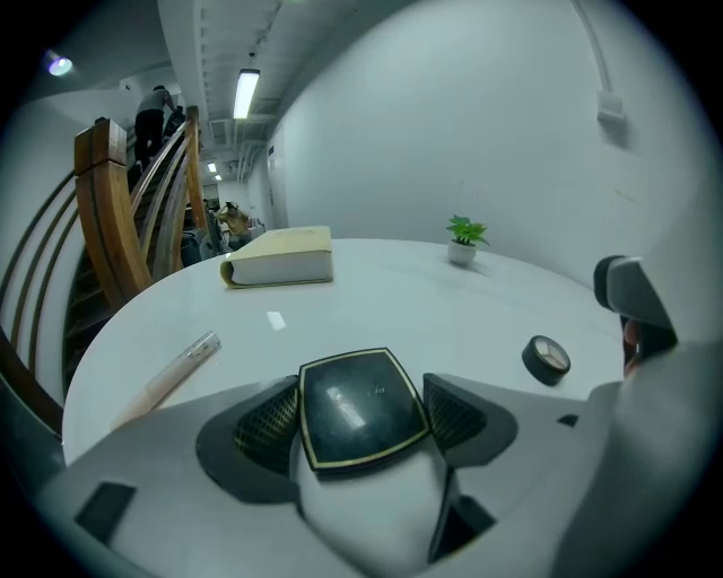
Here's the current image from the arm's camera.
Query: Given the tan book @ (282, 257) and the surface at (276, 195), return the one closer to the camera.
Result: The tan book @ (282, 257) is in front.
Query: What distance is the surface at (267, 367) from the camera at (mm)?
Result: Roughly 122 mm.
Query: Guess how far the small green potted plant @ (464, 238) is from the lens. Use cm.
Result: Somewhere near 30.9 cm.
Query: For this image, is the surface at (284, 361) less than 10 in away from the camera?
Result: yep
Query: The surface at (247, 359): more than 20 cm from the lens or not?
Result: nope
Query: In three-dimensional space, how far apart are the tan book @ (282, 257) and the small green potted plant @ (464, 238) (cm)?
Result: Close to 33.6 cm.
